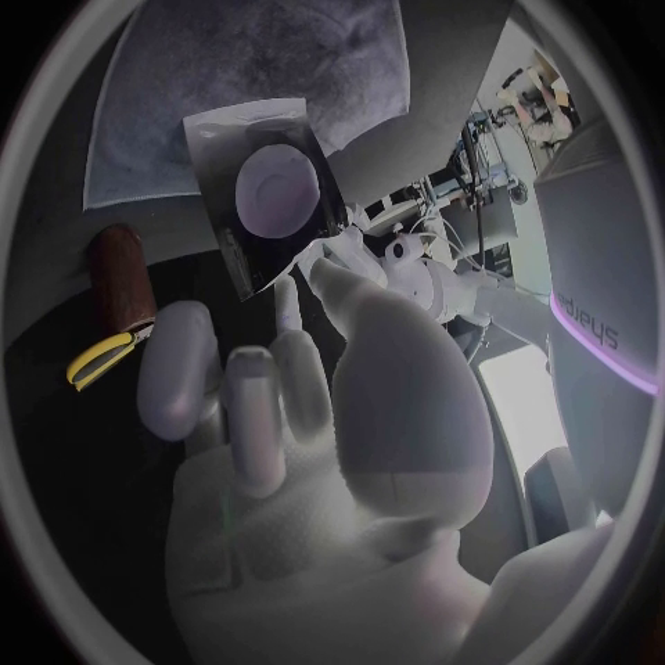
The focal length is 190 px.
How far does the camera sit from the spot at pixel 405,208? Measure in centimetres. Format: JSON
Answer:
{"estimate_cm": 130.7}
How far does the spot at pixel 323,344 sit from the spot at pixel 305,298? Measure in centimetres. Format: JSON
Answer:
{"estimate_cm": 30.1}
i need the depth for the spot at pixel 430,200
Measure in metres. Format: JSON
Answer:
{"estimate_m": 1.054}
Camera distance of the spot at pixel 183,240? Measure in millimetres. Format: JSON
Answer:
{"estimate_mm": 256}
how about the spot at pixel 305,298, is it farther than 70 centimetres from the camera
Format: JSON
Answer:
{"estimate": true}
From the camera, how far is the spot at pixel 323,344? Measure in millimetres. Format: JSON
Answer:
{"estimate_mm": 1361}
